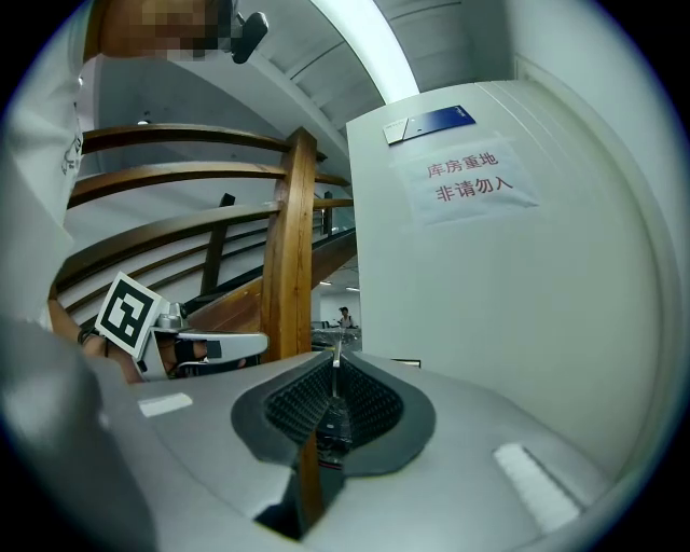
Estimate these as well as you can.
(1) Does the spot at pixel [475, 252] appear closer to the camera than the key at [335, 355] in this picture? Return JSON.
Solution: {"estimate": false}
